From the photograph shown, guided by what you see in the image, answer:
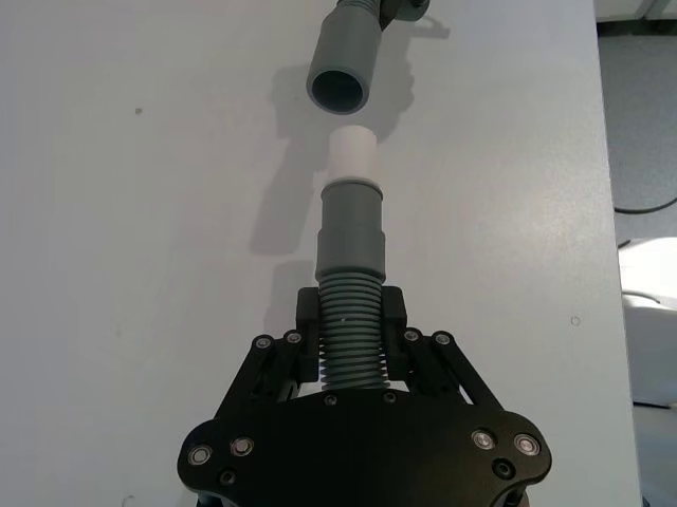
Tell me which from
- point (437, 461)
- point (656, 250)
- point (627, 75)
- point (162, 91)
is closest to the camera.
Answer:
point (437, 461)

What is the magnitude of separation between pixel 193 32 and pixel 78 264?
20.7cm

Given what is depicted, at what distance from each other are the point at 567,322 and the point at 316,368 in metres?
0.156

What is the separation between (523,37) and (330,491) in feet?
1.022

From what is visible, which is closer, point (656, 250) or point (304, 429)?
point (304, 429)

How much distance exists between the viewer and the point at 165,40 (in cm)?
34.1

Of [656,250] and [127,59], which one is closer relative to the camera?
[127,59]

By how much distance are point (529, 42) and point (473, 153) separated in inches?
3.74

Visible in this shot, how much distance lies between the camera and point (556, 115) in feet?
0.873

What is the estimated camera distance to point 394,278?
248mm

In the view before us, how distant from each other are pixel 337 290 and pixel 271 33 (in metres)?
0.259

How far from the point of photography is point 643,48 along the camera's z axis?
1.076 m

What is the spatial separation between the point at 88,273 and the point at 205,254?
0.084 metres

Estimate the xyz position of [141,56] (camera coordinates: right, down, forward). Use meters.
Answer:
(-0.162, -0.164, 0.340)

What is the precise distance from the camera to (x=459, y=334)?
0.233 meters

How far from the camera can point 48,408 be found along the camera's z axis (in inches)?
9.93

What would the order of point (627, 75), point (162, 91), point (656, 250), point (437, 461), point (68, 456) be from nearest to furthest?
point (437, 461) → point (68, 456) → point (162, 91) → point (656, 250) → point (627, 75)

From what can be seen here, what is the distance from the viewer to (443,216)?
256mm

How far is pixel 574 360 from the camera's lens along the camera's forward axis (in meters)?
0.221

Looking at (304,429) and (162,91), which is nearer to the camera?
(304,429)

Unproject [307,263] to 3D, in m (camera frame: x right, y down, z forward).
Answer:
(-0.019, 0.005, 0.264)

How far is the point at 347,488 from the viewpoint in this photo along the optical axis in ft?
0.290

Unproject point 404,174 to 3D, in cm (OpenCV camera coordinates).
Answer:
(4.3, -5.2, 26.8)
